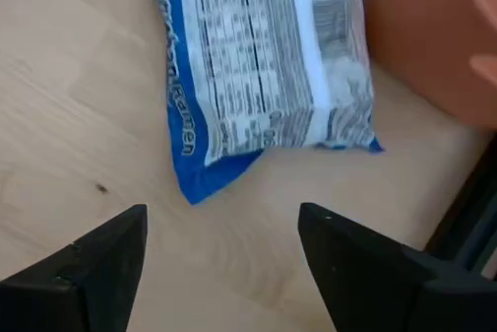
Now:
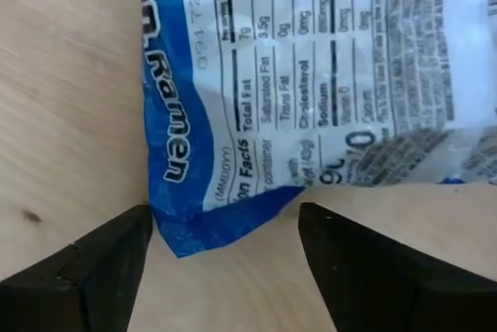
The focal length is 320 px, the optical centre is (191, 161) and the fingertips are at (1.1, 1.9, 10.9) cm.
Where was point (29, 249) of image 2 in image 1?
[97, 209]
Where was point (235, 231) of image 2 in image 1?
[223, 180]
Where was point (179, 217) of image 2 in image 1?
[190, 177]
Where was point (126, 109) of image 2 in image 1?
[158, 124]
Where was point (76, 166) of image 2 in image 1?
[129, 157]
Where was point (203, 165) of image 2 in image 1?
[203, 141]
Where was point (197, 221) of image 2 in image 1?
[201, 176]
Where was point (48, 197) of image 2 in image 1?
[111, 176]
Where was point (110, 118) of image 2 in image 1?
[150, 129]
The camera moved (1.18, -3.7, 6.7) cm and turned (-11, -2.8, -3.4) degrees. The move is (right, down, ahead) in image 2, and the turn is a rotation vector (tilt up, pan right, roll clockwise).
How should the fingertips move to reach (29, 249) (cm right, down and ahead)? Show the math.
In image 1: (97, 209)
Lens distortion: small
Corrected for the turn = (97, 209) rotated by (11, 2.8, 3.4) degrees = (114, 142)
Disparity in y = 142 - 249 = -107 px
Pixels from centre = 142 - 161 = -19 px
Depth = (focal length * move down - pixels from centre * move ahead) / disparity = (320 * (-3.7) - (-19) * 6.7) / (-107) = (-1184 - (-127.3)) / (-107) = -1056.7 / (-107) = 9.9 cm
Right of the camera = (x - centre x) * depth / focal length = (29 - 191) * 9.9 / 320 = -5.0 cm
Down from the camera = (y - centre y) * depth / focal length = (249 - 161) * 9.9 / 320 = 2.7 cm
From the fingertips = (right, down, depth) - fingertips = (-5.0, 2.7, 9.9) - (1.1, 1.9, 10.9) = (-6.1, 0.8, -1.0) cm
Between the fingers? no
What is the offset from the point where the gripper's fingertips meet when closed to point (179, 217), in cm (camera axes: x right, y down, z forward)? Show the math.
In image 1: (190, 177)
Lens distortion: small
Corrected for the turn = (190, 177) rotated by (11, 2.8, 3.4) degrees = (207, 116)
Disparity in y = 116 - 217 = -101 px
Pixels from centre = 116 - 161 = -45 px
Depth = (focal length * move down - pixels from centre * move ahead) / disparity = (320 * (-3.7) - (-45) * 6.7) / (-101) = (-1184 - (-301.5)) / (-101) = -882.5 / (-101) = 8.7 cm
Right of the camera = (x - centre x) * depth / focal length = (179 - 191) * 8.7 / 320 = -0.3 cm
Down from the camera = (y - centre y) * depth / focal length = (217 - 161) * 8.7 / 320 = 1.5 cm
From the fingertips = (right, down, depth) - fingertips = (-0.3, 1.5, 8.7) - (1.1, 1.9, 10.9) = (-1.4, -0.4, -2.2) cm
Between the fingers? maybe
